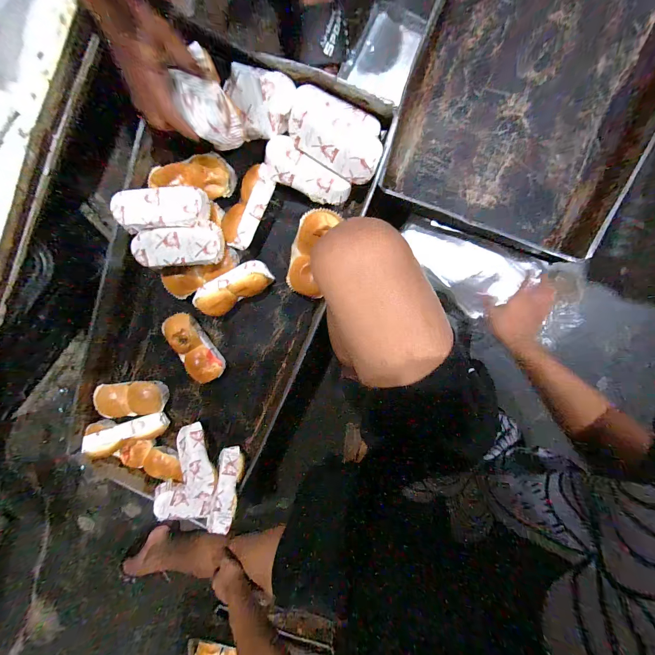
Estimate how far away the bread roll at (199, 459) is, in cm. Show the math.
Opposite edges: (187, 424), (209, 495)
Actual size: about 14.8 cm
Apparent size = sqrt((209 - 187)^2 + (495 - 424)^2) = 74 px
Focal length: about 290 px
Depth = focal length * actual size / apparent size = 290 * 14.8 / 74 = 58.0 cm
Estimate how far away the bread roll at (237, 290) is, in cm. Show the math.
Opposite edges: (197, 309), (267, 267)
Actual size: about 14.7 cm
Apparent size = sqrt((267 - 197)^2 + (309 - 267)^2) = 82 px
Depth = focal length * actual size / apparent size = 290 * 14.7 / 82 = 52.0 cm
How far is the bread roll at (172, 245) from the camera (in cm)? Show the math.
Opposite edges: (131, 254), (225, 241)
Actual size: about 15.7 cm
Apparent size = sqrt((225 - 131)^2 + (254 - 241)^2) = 95 px
Depth = focal length * actual size / apparent size = 290 * 15.7 / 95 = 47.9 cm
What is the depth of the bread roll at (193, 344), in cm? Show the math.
Opposite edges: (169, 316), (216, 379)
Actual size: about 15.3 cm
Apparent size = sqrt((216 - 169)^2 + (379 - 316)^2) = 79 px
Depth = focal length * actual size / apparent size = 290 * 15.3 / 79 = 56.2 cm
